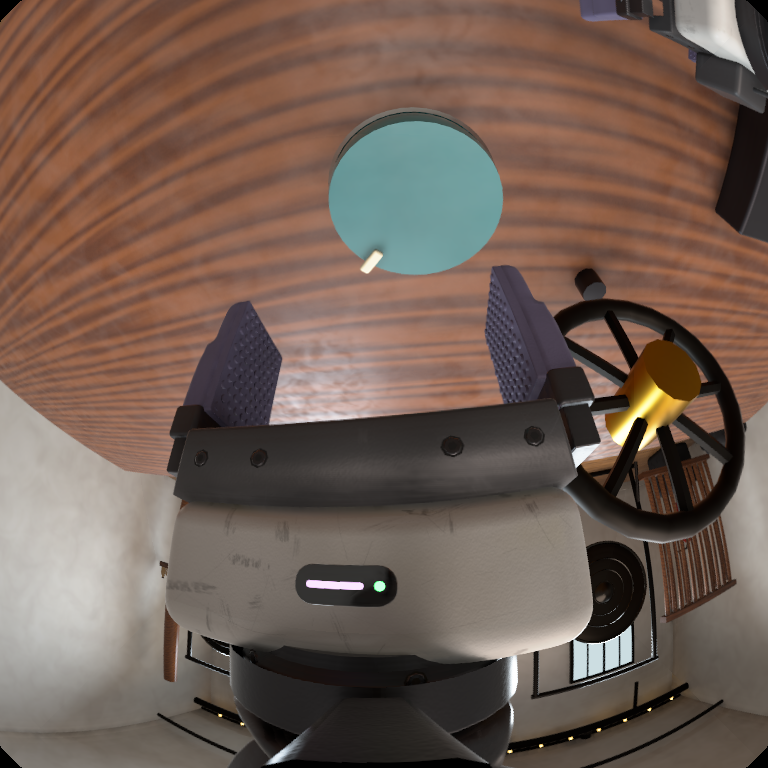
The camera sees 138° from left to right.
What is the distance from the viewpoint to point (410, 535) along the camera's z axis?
0.175 ft

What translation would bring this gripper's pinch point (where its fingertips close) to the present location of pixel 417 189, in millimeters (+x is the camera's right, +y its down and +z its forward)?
(27, -99, 53)

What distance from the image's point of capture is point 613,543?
2.758 meters

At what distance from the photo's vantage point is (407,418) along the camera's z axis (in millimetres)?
69

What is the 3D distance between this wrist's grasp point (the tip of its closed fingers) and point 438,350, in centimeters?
36.4

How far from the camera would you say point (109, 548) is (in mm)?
2647

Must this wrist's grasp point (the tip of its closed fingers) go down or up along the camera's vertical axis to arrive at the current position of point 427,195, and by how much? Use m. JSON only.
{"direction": "up", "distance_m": 0.097}

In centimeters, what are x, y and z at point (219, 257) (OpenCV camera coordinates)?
(-20.4, -15.7, 33.8)

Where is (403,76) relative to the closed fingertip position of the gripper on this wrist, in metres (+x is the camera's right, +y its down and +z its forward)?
(0.021, -0.235, 0.053)

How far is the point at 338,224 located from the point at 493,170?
0.371 feet

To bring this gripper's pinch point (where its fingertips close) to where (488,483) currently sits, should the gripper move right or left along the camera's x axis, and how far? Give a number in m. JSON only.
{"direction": "right", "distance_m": 0.025}

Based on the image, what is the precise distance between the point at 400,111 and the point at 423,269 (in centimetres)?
12.3

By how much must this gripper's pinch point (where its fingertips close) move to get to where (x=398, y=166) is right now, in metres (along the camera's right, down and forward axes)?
(0.014, -0.109, 0.040)

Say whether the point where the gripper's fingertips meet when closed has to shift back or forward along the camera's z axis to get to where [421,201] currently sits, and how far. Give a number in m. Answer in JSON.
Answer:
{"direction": "forward", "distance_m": 0.060}

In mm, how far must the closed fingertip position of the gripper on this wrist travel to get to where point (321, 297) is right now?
293

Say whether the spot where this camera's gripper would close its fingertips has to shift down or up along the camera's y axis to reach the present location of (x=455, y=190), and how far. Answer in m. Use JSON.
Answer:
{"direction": "up", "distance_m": 0.100}

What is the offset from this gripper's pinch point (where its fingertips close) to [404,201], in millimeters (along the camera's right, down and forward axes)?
(18, -94, 61)

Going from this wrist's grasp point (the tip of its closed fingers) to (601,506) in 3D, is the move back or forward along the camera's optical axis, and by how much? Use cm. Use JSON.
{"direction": "forward", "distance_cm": 6.4}

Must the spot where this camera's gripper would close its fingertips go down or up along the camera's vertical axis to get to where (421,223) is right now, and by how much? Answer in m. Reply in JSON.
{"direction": "up", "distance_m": 0.084}

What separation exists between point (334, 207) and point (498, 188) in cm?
11.2
